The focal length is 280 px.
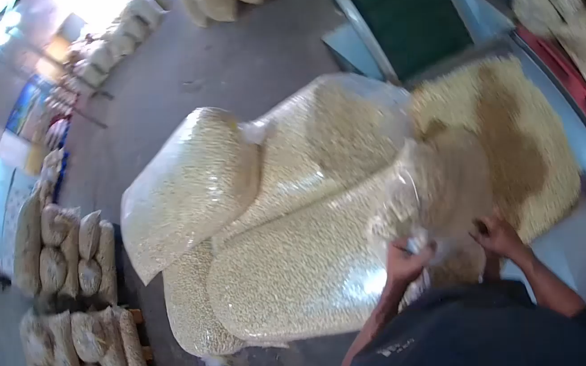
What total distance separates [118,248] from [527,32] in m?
4.57

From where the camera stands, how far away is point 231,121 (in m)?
0.99

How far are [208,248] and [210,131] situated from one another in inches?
23.74

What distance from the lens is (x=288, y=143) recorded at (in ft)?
3.54

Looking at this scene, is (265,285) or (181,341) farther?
(181,341)

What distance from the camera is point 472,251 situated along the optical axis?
0.61 metres

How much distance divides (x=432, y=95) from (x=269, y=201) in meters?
1.12

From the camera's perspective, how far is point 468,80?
1.43 m

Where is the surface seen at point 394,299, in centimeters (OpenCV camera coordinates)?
(17.5, 21.4, 44.3)

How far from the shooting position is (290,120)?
3.623 ft

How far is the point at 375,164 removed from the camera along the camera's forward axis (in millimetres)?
1055

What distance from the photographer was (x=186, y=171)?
37.37 inches

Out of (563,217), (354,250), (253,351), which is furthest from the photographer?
(253,351)

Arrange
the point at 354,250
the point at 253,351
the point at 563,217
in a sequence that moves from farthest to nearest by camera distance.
the point at 253,351 > the point at 563,217 > the point at 354,250

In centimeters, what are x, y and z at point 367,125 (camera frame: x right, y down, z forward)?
(33.2, -25.8, 118.3)

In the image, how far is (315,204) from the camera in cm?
102.4

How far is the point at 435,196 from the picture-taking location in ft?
2.13

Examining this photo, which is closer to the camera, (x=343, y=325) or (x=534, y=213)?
(x=343, y=325)

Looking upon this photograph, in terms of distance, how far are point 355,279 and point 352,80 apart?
2.946 ft

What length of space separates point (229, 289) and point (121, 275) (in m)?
2.74

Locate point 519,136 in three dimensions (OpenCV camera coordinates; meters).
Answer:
(1.310, -0.245, 1.196)

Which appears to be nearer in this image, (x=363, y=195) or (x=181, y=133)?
(x=363, y=195)

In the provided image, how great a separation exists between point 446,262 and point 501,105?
1374 millimetres
